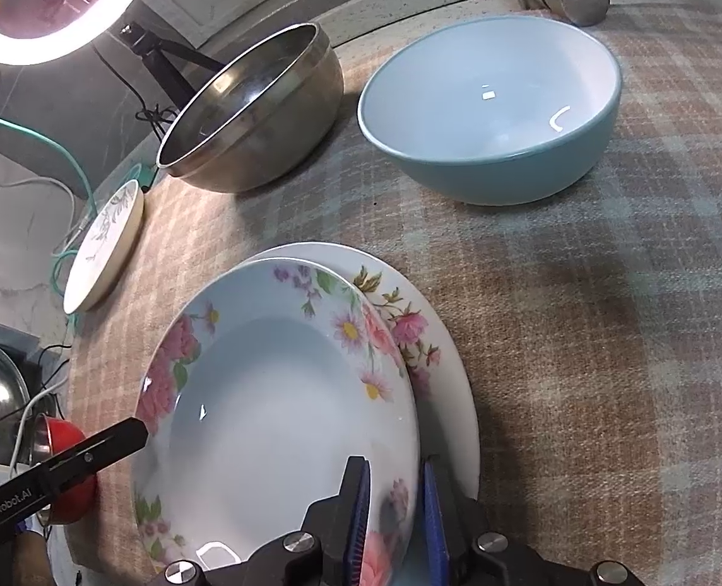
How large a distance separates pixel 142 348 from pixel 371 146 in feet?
0.794

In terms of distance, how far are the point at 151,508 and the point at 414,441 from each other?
0.163 m

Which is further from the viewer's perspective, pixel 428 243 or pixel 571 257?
pixel 428 243

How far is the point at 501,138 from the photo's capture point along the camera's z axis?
177 millimetres

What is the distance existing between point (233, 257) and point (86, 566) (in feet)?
1.190

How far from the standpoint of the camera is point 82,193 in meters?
0.623

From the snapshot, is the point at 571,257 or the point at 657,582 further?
the point at 571,257

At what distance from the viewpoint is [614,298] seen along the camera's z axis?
0.439ft

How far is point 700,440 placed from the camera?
9.5 centimetres

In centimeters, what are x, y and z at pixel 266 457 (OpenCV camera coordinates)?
(-4.6, 7.6, 17.0)

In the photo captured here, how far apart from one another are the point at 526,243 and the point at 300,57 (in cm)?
15.9

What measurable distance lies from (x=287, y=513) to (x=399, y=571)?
69 millimetres

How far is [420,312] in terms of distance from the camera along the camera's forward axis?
0.144 metres

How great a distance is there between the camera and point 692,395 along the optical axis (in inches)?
4.06

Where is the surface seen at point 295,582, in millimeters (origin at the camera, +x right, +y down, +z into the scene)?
(-14, 55, 59)

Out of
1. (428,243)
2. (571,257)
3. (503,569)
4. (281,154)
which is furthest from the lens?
(281,154)

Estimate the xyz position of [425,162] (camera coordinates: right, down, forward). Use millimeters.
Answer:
(21, -45, 127)

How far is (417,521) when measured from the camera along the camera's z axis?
10.3 centimetres

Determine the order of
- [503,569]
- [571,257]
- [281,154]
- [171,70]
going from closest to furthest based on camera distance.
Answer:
[503,569] → [571,257] → [281,154] → [171,70]

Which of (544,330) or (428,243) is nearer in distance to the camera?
(544,330)

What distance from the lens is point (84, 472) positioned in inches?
5.82

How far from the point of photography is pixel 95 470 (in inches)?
6.11

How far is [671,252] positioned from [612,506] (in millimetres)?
108
